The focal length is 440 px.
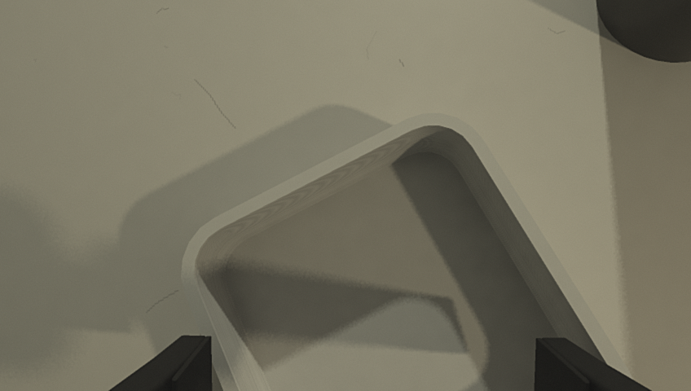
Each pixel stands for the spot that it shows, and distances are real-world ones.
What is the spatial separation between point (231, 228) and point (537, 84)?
15.2cm

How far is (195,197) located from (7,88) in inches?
4.82

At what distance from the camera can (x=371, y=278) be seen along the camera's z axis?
188mm

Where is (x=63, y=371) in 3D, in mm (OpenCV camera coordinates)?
(-125, 78, 195)

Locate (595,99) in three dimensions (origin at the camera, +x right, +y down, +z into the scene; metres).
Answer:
(0.114, -0.044, 0.200)

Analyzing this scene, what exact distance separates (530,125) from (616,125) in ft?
0.122

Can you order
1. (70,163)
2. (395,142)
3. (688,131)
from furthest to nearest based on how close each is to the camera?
(70,163), (688,131), (395,142)

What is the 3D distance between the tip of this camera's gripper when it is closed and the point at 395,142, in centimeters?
8.2

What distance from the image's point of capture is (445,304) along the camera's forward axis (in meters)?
0.183

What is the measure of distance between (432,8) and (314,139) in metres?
0.088

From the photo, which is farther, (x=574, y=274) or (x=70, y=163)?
(x=70, y=163)

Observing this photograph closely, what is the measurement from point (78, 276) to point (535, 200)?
21.1 centimetres

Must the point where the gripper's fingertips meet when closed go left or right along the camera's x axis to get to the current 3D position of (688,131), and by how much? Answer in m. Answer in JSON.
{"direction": "right", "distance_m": 0.141}

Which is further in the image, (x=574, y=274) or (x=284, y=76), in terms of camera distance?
(x=284, y=76)

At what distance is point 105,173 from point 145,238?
4.0cm

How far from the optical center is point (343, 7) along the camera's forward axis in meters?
0.222

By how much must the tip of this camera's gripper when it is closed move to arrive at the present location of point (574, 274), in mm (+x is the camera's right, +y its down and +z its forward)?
(87, -24, 35)

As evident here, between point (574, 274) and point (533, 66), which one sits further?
point (533, 66)

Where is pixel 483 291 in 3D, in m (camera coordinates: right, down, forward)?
(0.058, 0.040, 0.183)

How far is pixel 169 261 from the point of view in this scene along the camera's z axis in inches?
7.92

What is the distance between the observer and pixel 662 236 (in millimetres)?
184

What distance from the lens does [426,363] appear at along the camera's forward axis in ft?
0.587

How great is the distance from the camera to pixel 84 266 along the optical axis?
20.4cm

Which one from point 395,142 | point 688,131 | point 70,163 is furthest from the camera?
point 70,163

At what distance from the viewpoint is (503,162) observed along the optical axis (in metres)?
0.197

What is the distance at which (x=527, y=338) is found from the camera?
17.7 centimetres
